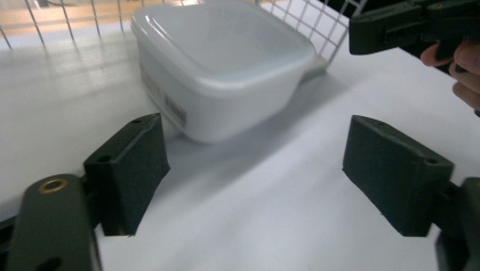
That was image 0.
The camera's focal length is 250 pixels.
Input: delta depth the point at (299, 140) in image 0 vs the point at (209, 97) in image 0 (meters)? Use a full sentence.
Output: The point at (299, 140) in image 0 is more remote from the camera than the point at (209, 97) in image 0 by 0.087 m.
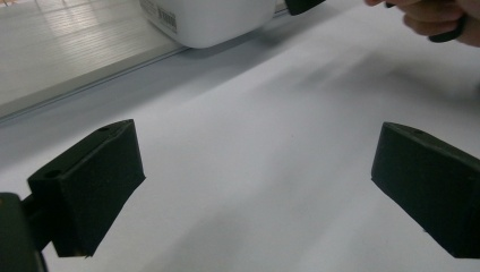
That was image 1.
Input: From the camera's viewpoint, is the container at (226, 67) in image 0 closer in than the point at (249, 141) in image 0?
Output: yes
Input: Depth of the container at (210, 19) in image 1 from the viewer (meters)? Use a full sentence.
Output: Looking through the camera, the container at (210, 19) in image 1 is about 0.205 m away.
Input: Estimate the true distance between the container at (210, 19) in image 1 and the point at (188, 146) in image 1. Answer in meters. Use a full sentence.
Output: Between the container at (210, 19) in image 1 and the point at (188, 146) in image 1, the distance is 0.108 m.
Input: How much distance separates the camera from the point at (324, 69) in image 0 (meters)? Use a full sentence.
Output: The camera is separated from the point at (324, 69) in image 0 by 0.334 m.
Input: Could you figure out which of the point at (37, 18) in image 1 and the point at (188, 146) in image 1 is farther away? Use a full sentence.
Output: Between the point at (37, 18) in image 1 and the point at (188, 146) in image 1, the one lying at greater depth is the point at (37, 18) in image 1.
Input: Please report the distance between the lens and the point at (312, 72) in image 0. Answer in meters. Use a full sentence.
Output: In camera coordinates, the point at (312, 72) in image 0 has a depth of 0.318 m.
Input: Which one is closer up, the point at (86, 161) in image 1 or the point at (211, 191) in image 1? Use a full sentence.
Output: Of the point at (86, 161) in image 1 and the point at (211, 191) in image 1, the lower depth value goes to the point at (86, 161) in image 1.
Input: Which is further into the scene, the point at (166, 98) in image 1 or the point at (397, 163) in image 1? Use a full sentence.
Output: Of the point at (166, 98) in image 1 and the point at (397, 163) in image 1, the more distant from the viewpoint is the point at (166, 98) in image 1.
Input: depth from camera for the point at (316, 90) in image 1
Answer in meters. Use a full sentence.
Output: The picture puts the point at (316, 90) in image 1 at a depth of 0.228 m.
